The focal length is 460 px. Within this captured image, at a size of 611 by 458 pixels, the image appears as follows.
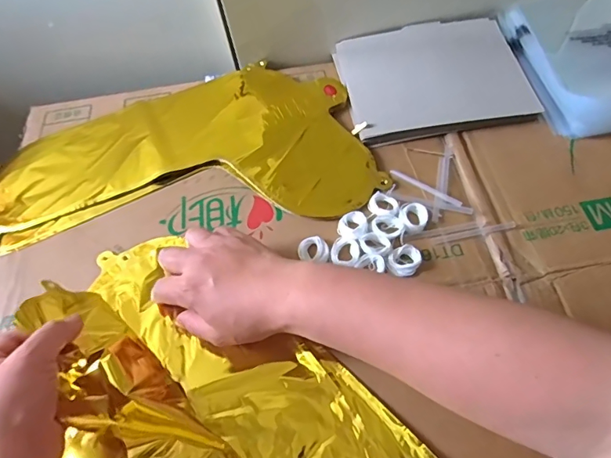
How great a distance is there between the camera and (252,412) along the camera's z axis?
0.353 meters

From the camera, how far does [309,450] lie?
0.338 metres

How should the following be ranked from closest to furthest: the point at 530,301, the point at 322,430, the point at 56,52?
the point at 322,430 < the point at 530,301 < the point at 56,52

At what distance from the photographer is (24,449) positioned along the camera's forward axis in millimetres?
267

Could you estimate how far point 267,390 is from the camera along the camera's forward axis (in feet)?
1.190

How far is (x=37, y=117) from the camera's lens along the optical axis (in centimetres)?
58.1

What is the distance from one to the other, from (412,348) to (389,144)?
0.892ft

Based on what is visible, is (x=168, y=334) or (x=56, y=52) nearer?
(x=168, y=334)

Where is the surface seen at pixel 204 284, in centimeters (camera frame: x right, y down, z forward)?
(-7.3, 4.0, 33.8)

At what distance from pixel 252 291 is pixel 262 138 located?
227mm

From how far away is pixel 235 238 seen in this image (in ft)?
1.229

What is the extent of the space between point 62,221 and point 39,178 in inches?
2.79

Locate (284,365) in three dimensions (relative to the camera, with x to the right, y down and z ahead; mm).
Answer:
(-16, 110, 372)

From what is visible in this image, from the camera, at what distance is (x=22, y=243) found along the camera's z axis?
0.473 meters

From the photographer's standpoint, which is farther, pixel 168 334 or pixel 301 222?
pixel 301 222

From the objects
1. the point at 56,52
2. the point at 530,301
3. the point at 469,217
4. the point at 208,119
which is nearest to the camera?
the point at 530,301

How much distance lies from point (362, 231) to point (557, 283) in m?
0.177

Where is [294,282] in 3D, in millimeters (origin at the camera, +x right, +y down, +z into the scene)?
(-7, 37, 319)

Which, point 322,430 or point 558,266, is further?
point 558,266

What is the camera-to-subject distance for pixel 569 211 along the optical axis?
42.7 centimetres

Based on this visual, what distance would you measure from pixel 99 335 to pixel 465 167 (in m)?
0.370

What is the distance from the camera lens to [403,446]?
12.98 inches

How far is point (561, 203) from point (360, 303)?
0.872 feet
